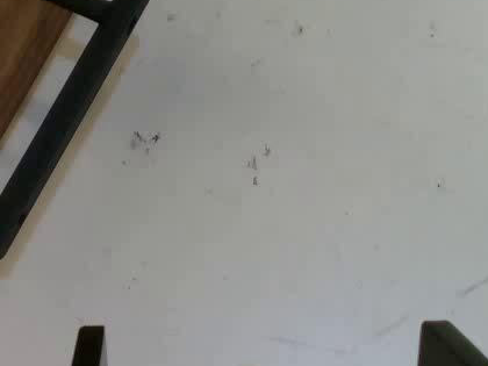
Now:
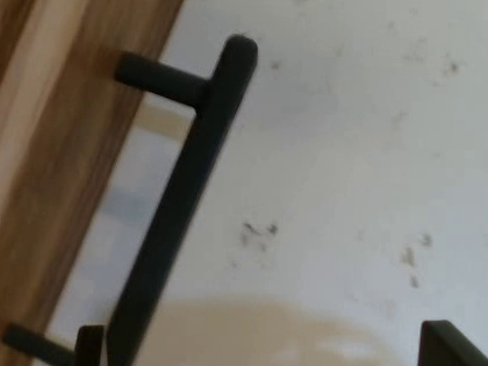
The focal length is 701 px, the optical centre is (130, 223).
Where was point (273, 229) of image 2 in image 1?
[156, 138]
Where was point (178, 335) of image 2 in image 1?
[74, 214]
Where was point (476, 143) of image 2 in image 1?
[311, 85]
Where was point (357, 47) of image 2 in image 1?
[232, 9]
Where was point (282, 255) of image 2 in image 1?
[162, 158]
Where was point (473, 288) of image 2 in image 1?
[299, 188]
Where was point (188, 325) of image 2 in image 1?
[83, 207]
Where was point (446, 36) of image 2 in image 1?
[297, 7]
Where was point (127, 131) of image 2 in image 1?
[50, 53]
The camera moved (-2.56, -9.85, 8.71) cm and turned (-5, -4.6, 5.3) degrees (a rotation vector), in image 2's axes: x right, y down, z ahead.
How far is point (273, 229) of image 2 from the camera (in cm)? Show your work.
In image 1: (156, 138)
Lens distortion: small
With the camera's turn undone = (156, 138) rotated by (5, 4.6, -5.3) degrees = (202, 70)
Shift in y = 70 - 229 = -159 px
Pixels from centre = 70 - 223 = -153 px
Depth = (focal length * move down - pixels from centre * move ahead) / shift = (701 * (-9.85) - (-153) * 8.71) / (-159) = (-6904.85 - (-1332.63)) / (-159) = -5572.22 / (-159) = 35.0 cm
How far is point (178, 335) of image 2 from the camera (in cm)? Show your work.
In image 1: (74, 214)
Lens distortion: small
With the camera's turn undone = (74, 214) rotated by (5, 4.6, -5.3) degrees = (127, 155)
Shift in y = 155 - 335 = -180 px
Pixels from centre = 155 - 223 = -68 px
Depth = (focal length * move down - pixels from centre * move ahead) / shift = (701 * (-9.85) - (-68) * 8.71) / (-180) = (-6904.85 - (-592.28)) / (-180) = -6312.57 / (-180) = 35.1 cm
